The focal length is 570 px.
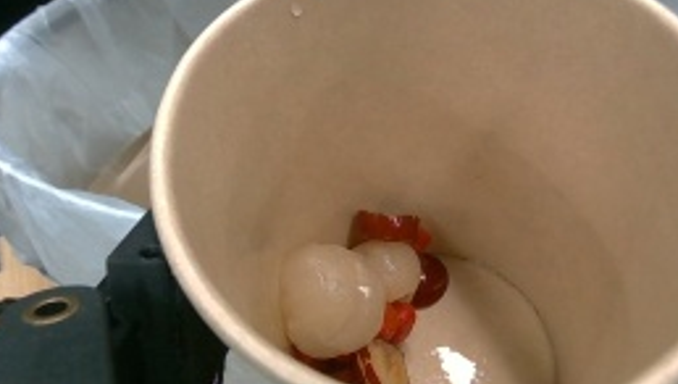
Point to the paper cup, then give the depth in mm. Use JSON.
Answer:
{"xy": [555, 103], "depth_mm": 105}

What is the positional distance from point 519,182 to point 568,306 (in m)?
0.030

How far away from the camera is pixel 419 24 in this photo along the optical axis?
0.349 feet

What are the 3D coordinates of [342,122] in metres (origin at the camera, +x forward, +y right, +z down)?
(0.124, 0.001, -0.015)

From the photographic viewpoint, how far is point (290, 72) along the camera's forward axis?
10.1 cm

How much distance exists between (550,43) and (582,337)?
6.2cm

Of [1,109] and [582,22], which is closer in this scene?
[582,22]

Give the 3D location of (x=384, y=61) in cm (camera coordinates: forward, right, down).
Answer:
(11.4, 1.0, -2.7)

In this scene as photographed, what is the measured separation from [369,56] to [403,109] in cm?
2.0

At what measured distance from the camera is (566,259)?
0.126 meters

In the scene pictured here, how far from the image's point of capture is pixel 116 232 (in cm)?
19.3

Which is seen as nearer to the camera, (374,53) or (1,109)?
(374,53)

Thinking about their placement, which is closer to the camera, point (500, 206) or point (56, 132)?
point (500, 206)

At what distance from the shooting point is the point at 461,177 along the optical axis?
0.478ft

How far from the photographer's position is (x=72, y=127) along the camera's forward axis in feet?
0.997

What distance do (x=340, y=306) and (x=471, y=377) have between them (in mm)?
46

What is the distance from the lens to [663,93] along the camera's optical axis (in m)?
0.080

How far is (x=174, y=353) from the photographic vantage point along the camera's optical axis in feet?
0.252
